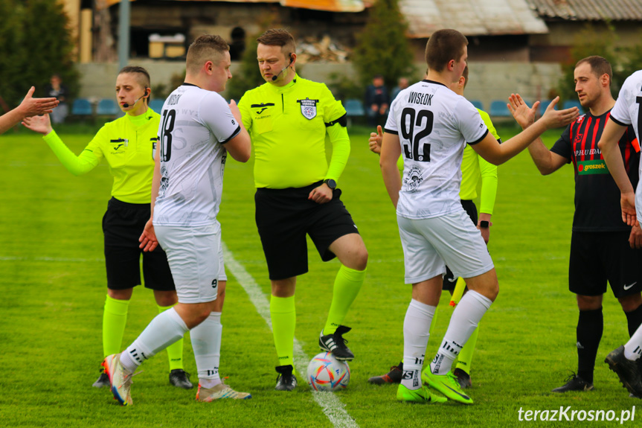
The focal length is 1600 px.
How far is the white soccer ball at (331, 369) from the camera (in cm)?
1055.5
